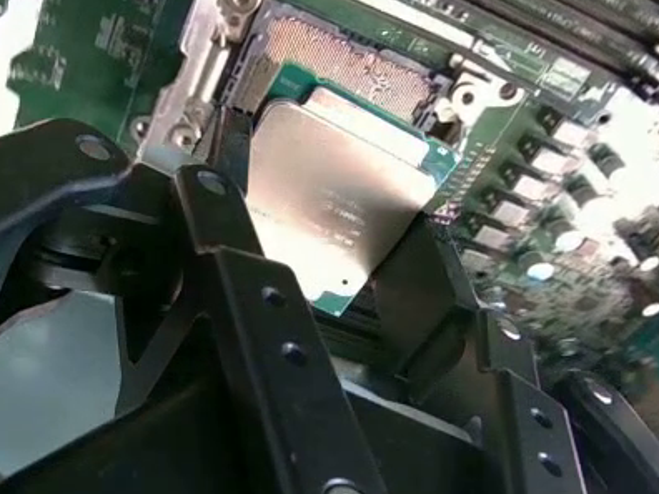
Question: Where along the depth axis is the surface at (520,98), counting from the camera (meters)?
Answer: That's 0.198 meters.

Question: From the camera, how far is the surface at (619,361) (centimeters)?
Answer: I'd estimate 26.5 centimeters.

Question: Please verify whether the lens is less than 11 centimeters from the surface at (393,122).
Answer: no

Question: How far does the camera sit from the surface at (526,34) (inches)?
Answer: I'd say 7.2 inches.

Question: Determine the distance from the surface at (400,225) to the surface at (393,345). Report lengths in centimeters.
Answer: approx 3.2 centimeters

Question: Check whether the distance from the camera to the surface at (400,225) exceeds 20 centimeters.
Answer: no

